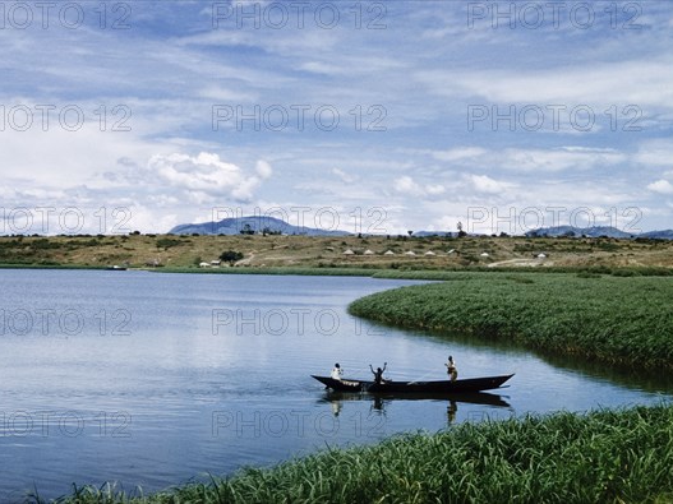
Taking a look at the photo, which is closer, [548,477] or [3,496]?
[548,477]

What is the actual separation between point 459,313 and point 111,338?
27694mm

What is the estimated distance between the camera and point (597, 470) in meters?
17.0

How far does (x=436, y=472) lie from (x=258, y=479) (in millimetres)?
3932

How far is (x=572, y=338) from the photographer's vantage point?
4955 centimetres

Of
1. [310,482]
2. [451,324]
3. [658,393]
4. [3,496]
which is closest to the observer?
[310,482]

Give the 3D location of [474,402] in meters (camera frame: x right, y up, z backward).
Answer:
(6.20, -6.77, -34.46)

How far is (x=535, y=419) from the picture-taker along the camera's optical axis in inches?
908

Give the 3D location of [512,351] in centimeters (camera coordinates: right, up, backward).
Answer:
(1167, -660, -5077)

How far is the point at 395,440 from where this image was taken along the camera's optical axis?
2147 centimetres

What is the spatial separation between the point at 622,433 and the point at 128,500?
41.7 ft

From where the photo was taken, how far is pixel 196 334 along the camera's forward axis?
2356 inches

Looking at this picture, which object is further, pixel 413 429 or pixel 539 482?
pixel 413 429

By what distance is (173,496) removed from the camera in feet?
54.1

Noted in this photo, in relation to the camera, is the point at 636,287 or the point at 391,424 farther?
the point at 636,287

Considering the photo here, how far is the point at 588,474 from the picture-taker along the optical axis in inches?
674

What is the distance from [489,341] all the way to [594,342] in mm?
9863

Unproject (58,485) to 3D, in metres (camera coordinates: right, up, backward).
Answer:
(-7.86, -6.60, -21.66)

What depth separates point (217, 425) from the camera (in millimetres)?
29238

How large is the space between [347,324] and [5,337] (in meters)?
27.8

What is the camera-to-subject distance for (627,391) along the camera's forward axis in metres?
36.7

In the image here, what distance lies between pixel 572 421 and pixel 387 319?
48989mm

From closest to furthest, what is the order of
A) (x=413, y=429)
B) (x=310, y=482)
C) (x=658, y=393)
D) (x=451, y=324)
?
1. (x=310, y=482)
2. (x=413, y=429)
3. (x=658, y=393)
4. (x=451, y=324)
